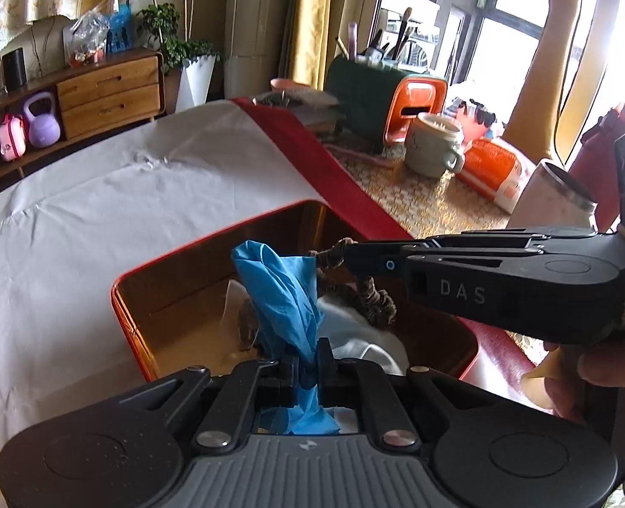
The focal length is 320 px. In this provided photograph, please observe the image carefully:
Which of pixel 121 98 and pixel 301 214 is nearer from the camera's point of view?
pixel 301 214

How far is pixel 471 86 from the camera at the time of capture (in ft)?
7.464

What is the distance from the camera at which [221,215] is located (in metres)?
0.333

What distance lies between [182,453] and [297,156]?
371mm

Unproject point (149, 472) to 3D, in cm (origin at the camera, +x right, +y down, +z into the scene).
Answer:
(-3.1, 4.1, 4.3)

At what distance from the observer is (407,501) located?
0.040m

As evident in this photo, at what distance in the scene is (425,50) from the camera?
5.810 feet

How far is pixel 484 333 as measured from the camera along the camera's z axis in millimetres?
266

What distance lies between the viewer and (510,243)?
0.454ft

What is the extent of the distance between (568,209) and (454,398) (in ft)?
0.996

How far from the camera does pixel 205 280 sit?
24.1cm

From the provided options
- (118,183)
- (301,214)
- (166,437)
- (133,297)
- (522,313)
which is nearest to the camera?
(166,437)

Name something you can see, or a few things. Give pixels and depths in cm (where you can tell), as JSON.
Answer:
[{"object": "crumpled blue glove", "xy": [285, 292]}, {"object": "brown fuzzy scrunchie", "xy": [374, 301]}, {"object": "red-rimmed metal tin", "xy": [132, 318]}, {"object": "white cup", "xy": [552, 195], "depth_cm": 26.3}]

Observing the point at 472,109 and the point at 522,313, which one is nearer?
the point at 522,313

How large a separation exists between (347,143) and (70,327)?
47.4 centimetres

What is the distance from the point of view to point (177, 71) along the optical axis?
1.265m

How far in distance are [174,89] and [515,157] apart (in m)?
1.516

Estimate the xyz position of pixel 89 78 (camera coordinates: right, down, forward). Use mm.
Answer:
(-979, -795, 986)
